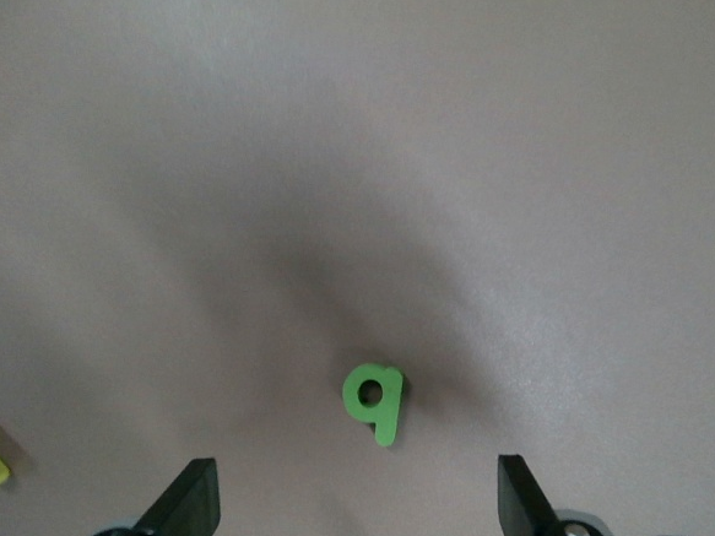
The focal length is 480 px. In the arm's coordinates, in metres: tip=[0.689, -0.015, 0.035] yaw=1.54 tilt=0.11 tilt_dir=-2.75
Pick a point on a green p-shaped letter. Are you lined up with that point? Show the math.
Green p-shaped letter: at (380, 412)
Where the gripper would land: (368, 429)
Error right in the picture ≈ 0.006 m
Error up in the picture ≈ 0.009 m
Picture right, in the arm's axes = (cos(yaw), sin(yaw)) = (cos(1.54), sin(1.54)) = (0.031, 1.000)
Picture up, in the arm's axes = (-sin(yaw), cos(yaw)) = (-1.000, 0.031)
Move = error right × picture right + error up × picture up = 0.006 × (0.031, 1.000) + 0.009 × (-1.000, 0.031) = (-0.009, 0.006) m
Target = tip + move = (0.689, -0.015) + (-0.009, 0.006) = (0.680, -0.009) m
Length of the move = √((-0.009)² + 0.006²) = 0.011 m
Lined up (within 0.02 m)? 0.011 < 0.02, so yes
